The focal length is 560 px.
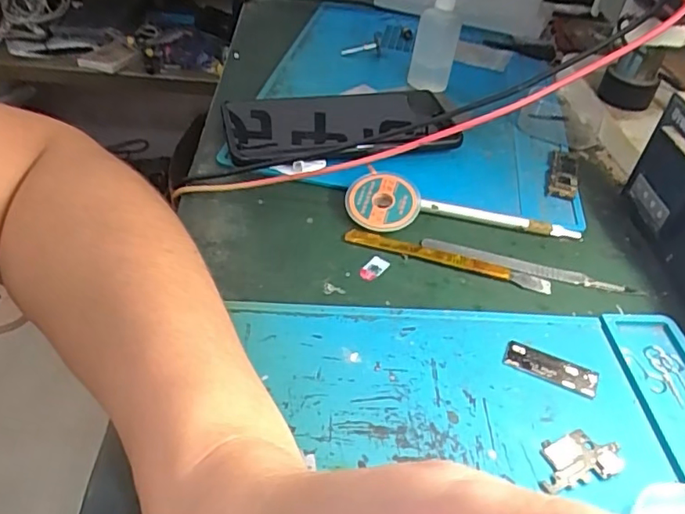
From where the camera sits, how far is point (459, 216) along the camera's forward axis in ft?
1.151

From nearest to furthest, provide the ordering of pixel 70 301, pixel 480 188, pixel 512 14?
1. pixel 70 301
2. pixel 480 188
3. pixel 512 14

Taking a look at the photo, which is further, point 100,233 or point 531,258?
point 531,258

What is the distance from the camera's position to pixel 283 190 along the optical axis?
36.0 centimetres

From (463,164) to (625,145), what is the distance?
0.140 metres

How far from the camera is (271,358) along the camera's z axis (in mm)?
261

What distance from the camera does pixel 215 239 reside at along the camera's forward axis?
0.321 metres

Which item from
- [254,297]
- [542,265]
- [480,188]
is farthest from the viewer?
[480,188]

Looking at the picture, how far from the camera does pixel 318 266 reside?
310 mm

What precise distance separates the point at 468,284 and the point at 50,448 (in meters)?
0.953

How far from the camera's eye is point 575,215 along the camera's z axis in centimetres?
36.3

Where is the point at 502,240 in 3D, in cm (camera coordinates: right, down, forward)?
(9.8, -1.0, 34.1)

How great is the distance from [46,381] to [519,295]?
100.9 centimetres

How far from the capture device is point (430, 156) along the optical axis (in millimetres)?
403

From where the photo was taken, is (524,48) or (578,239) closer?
(578,239)

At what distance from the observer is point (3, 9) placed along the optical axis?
107.2 centimetres

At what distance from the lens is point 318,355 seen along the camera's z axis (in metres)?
0.265

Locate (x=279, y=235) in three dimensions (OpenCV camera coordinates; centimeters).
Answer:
(-3.7, -1.2, 32.5)

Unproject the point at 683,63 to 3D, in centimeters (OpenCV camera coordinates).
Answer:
(33.4, -18.9, 54.4)

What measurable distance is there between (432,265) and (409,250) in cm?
1.6

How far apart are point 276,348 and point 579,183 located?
0.244 metres

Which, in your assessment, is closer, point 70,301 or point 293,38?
point 70,301

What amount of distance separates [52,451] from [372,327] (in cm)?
93.7
